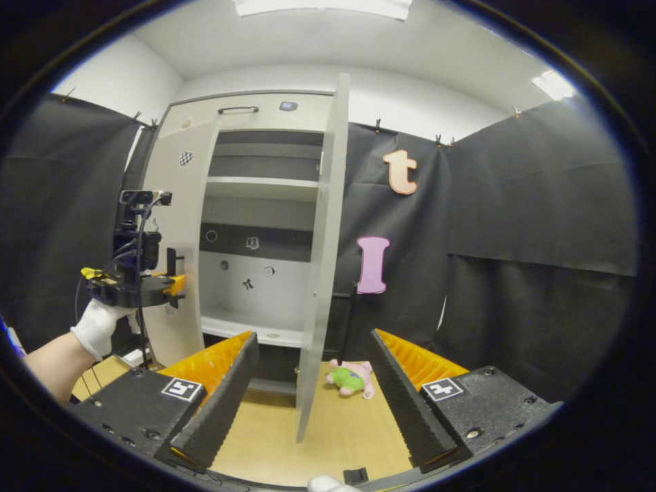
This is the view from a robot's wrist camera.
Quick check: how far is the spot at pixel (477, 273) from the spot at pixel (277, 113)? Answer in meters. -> It comes to 0.354 meters.
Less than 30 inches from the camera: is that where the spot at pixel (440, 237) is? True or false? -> True
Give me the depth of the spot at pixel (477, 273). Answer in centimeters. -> Approximately 28.2 centimeters.
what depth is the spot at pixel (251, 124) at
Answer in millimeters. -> About 150 millimeters from the camera.
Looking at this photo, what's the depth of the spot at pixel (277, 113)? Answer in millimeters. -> 153 millimeters, roughly.
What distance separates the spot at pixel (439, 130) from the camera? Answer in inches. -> It's 14.7 inches away.
